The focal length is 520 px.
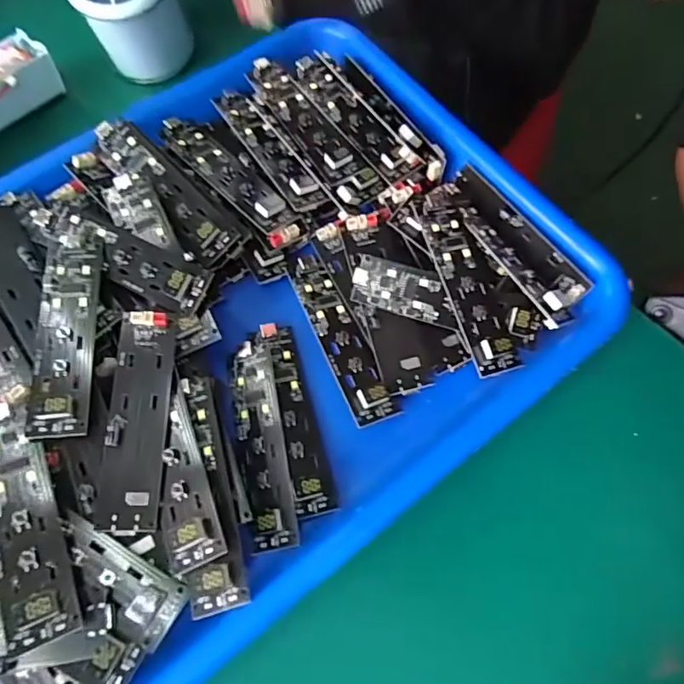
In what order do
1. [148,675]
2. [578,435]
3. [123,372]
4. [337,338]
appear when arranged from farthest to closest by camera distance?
[578,435] > [337,338] > [123,372] > [148,675]

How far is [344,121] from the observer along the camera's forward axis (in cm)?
28.5

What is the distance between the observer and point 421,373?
0.244 metres

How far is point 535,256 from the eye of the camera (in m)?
0.260

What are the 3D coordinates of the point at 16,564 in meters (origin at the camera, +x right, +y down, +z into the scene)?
(-0.116, 0.079, 0.185)

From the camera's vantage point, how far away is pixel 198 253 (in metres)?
0.253

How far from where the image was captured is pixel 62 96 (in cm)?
32.0

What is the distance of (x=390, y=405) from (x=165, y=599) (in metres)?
0.120

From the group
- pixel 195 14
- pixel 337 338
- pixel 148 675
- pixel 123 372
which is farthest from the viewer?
pixel 195 14

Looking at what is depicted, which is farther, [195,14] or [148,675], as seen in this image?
[195,14]

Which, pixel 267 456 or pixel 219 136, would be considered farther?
pixel 219 136

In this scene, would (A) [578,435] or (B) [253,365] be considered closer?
(B) [253,365]

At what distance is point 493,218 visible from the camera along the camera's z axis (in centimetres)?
26.8

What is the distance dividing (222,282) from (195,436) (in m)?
0.086

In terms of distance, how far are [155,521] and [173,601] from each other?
0.030m

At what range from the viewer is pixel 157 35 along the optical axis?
0.293m

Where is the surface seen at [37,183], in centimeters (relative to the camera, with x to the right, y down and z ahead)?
(-15.3, -8.0, 26.2)

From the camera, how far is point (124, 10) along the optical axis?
268mm

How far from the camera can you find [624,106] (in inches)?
20.24

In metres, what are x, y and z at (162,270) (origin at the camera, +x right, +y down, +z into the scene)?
(-0.082, -0.032, 0.236)

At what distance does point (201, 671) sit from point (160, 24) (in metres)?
0.318

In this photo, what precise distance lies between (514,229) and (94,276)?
204 mm

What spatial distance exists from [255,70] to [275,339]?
0.508 feet
